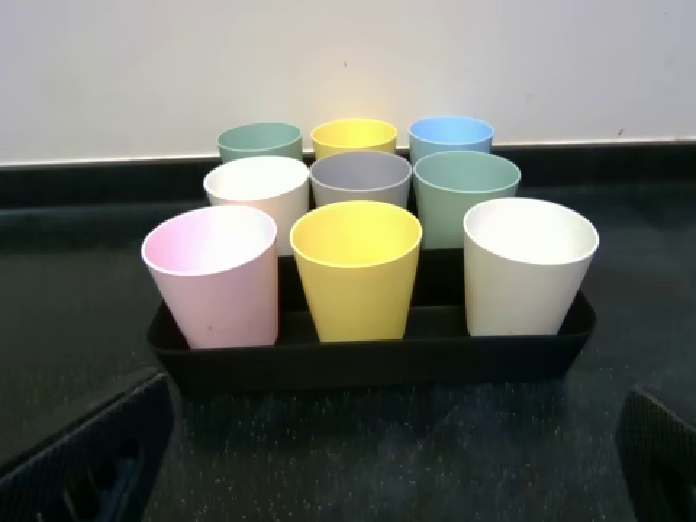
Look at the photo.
1. depth of point column 369, row 112
No need to be exact. Reply in plain English.
It's roughly 471 mm from the lens.
2. What's the distance to the cream cup at column 528, row 264 from the camera position? No need to be exact. Reply in plain English.
About 241 mm.
3. Ranking the black tray at column 380, row 360 and point column 322, row 193 by distance from the camera, which comes out farther? Reply in plain English.
Point column 322, row 193 is the farther one.
4. From this vantage point, how far off is the pink cup at column 213, row 273? No need to be exact. Reply in plain English.
I'd estimate 242 mm.
5. Along the viewing direction, how far away is point column 599, row 195? No need to be exact. Reply in plain English.
Depth: 506 mm.
6. distance from camera to point column 199, row 116? No need to be exact. Reply in plain English.
The depth is 478 mm.
7. Tell me how much more distant point column 347, row 134 is than point column 344, row 280. No need to be exact. Reply in plain English.
207 mm farther.
